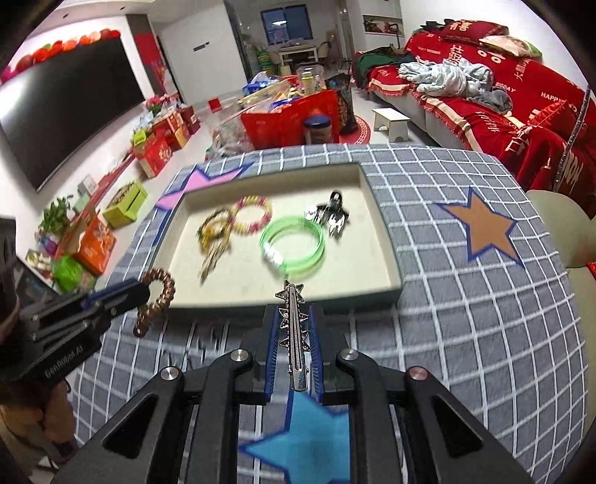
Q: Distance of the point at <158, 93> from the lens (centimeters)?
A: From where the picture was taken, the point at <158, 93> is about 226.8 centimeters away.
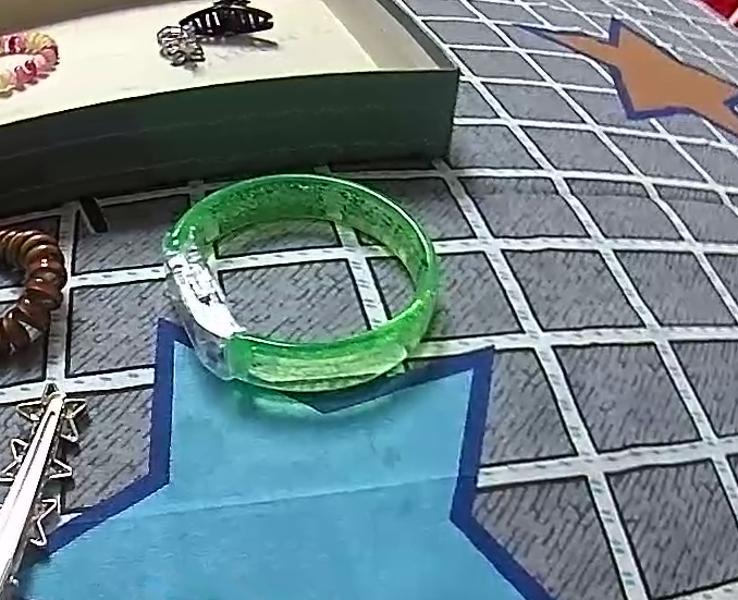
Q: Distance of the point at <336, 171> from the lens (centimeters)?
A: From where the picture was taken, the point at <336, 171> is about 23.0 centimeters away.
